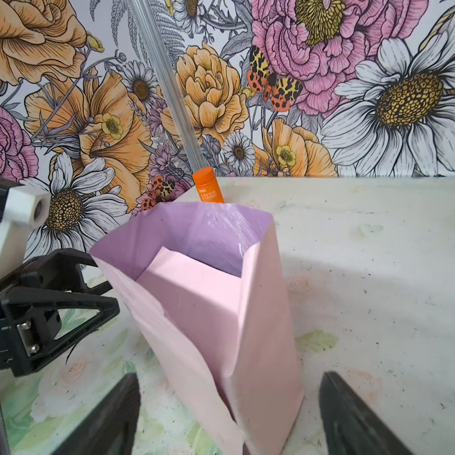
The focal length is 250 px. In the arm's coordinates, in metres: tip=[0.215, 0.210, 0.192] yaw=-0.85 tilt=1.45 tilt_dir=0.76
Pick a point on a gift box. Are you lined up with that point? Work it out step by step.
Gift box: at (190, 262)
Spot straight below the gripper: below the image
Error right in the image ≈ -0.050 m
Error up in the image ≈ 0.134 m
Image right, in the arm's axes = (cos(yaw), sin(yaw)) = (cos(-0.85), sin(-0.85)) = (0.660, -0.751)
Image up, in the arm's axes = (-sin(yaw), cos(yaw)) = (0.751, 0.660)
Move = error right * image right + error up * image up = -0.050 * (0.660, -0.751) + 0.134 * (0.751, 0.660) = (0.068, 0.126) m
New position = tip + move = (0.215, 0.210) + (0.068, 0.126) = (0.283, 0.336) m
Length of the move = sqrt(0.068^2 + 0.126^2) = 0.143 m
Lined up (within 0.02 m)? 0.143 >= 0.02, so no
